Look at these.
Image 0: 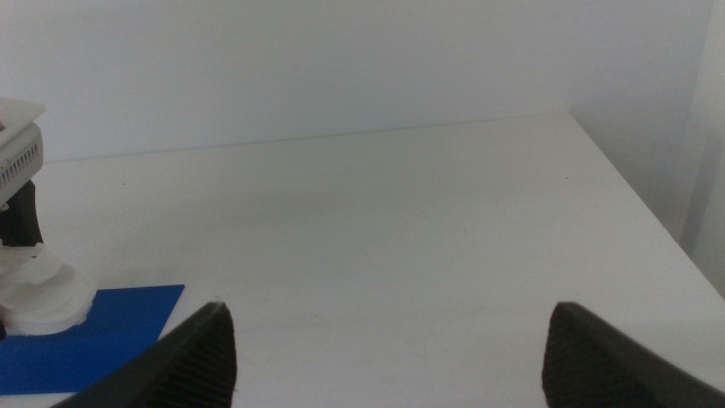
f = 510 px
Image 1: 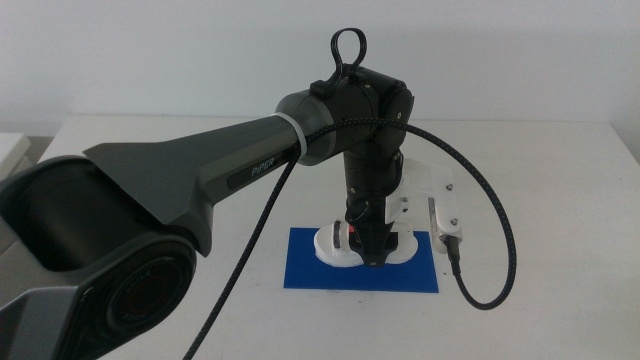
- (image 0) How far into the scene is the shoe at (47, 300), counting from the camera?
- ~0.34 metres
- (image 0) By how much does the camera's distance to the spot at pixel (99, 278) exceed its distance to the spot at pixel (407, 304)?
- ~0.07 metres
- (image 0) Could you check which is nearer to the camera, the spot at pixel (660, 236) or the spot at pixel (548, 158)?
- the spot at pixel (660, 236)
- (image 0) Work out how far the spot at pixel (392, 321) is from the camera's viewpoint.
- ~0.36 metres
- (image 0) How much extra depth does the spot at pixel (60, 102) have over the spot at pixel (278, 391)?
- ~0.32 metres
